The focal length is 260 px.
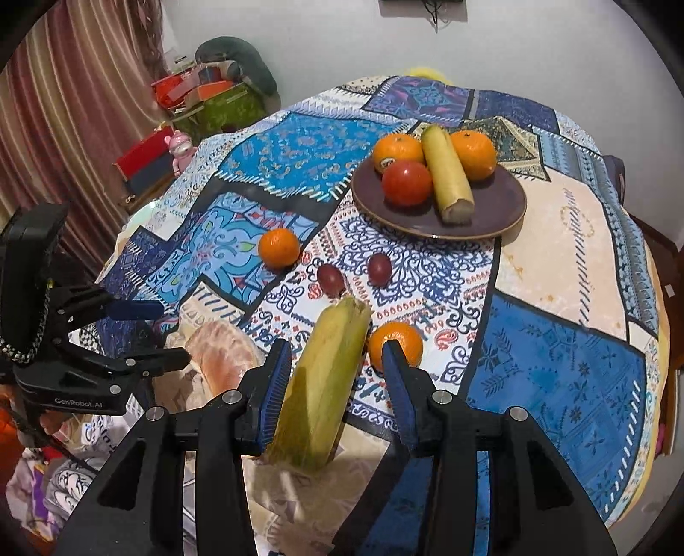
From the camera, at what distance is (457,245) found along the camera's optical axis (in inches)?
8.47

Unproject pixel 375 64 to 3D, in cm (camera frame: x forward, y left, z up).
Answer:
(99.5, -21.5, 111.7)

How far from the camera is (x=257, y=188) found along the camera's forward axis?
32.1 centimetres

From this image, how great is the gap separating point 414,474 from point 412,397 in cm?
8.3

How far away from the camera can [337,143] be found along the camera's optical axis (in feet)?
1.197

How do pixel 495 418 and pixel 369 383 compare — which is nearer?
pixel 495 418

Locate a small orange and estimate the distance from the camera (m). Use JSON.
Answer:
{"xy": [410, 343], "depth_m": 0.149}

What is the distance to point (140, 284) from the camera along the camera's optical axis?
0.279 metres

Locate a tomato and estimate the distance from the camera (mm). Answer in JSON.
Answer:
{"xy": [406, 183], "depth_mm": 223}

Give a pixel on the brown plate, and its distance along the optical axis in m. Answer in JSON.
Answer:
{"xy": [500, 214], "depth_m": 0.215}

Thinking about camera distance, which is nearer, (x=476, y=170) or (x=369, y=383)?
(x=369, y=383)

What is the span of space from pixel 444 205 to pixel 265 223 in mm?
187

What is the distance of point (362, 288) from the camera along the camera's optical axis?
207 millimetres

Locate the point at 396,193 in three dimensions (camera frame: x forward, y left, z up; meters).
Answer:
(0.232, -0.058, 0.084)

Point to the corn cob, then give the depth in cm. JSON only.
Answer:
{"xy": [325, 385], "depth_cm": 13.3}

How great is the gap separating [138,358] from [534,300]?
0.300m

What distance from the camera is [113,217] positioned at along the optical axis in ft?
3.741

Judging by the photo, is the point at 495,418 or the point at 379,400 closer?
the point at 495,418

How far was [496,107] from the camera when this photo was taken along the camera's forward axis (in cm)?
39.5

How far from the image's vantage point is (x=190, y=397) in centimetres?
17.0

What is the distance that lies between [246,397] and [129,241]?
0.439m
